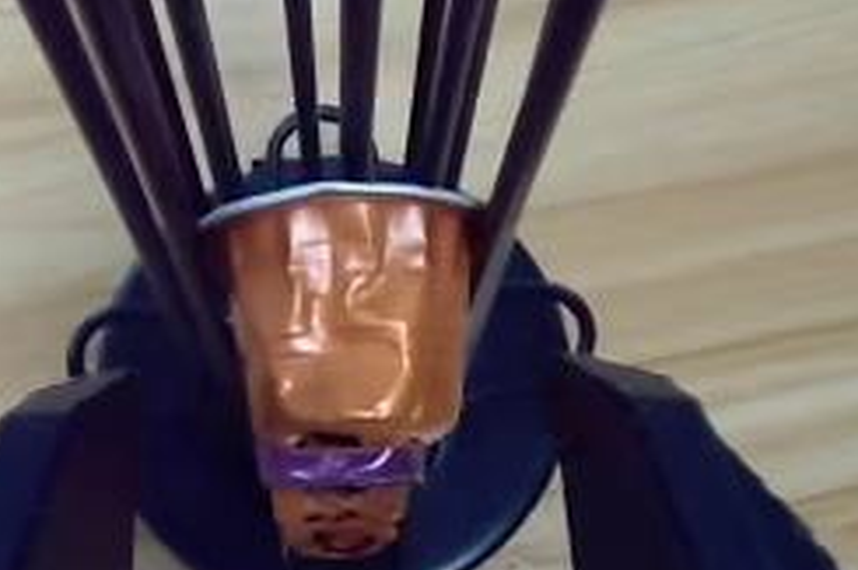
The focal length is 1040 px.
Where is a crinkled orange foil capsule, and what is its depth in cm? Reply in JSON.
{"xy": [351, 274], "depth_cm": 10.5}
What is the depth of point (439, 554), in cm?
22.9
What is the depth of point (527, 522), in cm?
23.8
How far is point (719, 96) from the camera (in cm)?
26.2
